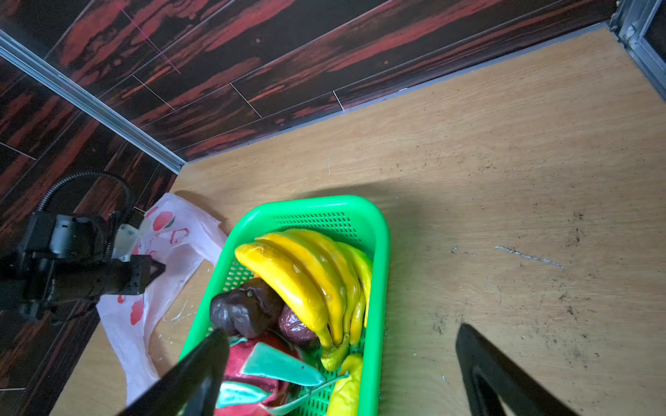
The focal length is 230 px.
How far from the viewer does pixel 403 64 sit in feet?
1.555

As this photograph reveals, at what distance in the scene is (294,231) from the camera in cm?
34.8

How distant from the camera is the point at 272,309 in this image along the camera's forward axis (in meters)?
0.277

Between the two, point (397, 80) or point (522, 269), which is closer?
point (522, 269)

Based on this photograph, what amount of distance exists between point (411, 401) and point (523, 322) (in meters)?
0.142

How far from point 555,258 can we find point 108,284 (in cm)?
64.5

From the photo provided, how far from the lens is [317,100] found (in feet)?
1.880

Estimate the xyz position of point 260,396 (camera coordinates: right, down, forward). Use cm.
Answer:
(-8.2, 18.3, 23.7)

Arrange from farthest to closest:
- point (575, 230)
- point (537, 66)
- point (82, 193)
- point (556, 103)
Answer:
1. point (82, 193)
2. point (537, 66)
3. point (556, 103)
4. point (575, 230)

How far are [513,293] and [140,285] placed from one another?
579 mm

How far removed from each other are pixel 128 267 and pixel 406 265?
494 mm

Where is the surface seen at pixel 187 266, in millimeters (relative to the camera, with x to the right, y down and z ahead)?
(-349, 131, 531)

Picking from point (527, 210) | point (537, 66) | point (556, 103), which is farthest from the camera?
point (537, 66)

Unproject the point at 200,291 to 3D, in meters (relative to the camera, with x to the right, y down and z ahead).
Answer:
(-0.293, 0.169, 0.488)

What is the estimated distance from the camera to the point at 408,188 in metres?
0.380

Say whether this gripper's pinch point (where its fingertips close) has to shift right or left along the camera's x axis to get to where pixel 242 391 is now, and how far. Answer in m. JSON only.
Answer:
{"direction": "left", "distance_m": 0.099}

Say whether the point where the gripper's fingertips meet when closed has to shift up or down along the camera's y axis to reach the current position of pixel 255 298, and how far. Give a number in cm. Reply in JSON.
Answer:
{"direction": "down", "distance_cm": 5.2}

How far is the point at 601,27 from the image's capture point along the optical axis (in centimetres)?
37.4

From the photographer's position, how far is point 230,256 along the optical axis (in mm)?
363

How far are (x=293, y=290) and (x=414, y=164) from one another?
0.907 ft

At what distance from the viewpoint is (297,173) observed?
1.733ft

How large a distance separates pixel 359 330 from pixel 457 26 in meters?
0.492

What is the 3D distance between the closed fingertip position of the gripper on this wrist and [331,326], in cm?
18.3

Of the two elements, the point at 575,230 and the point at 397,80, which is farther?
the point at 397,80

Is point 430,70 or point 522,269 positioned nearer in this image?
point 522,269

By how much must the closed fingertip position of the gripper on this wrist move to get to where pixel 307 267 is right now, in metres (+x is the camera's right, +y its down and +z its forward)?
(-0.038, 0.018, 0.179)

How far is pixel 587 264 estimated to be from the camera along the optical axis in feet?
0.796
